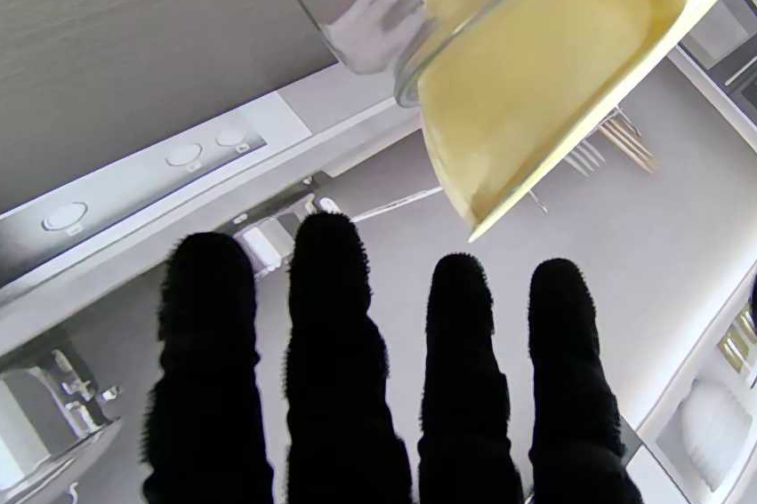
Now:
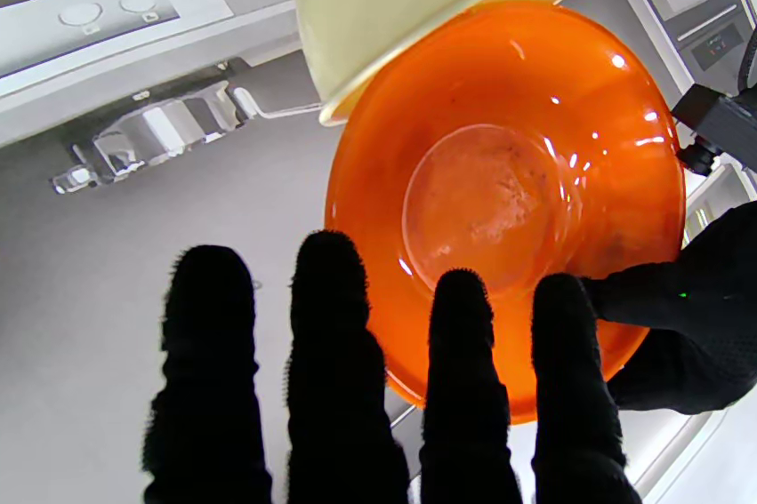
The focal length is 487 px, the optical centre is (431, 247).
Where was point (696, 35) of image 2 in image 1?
[744, 75]
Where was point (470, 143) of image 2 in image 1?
moved
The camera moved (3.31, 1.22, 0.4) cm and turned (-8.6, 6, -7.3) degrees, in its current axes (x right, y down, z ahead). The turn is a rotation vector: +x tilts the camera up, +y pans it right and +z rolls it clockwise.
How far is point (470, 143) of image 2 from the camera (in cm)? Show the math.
Match in image 1: it moved, so can't triangulate
Estimated depth ≈ 24.2 cm
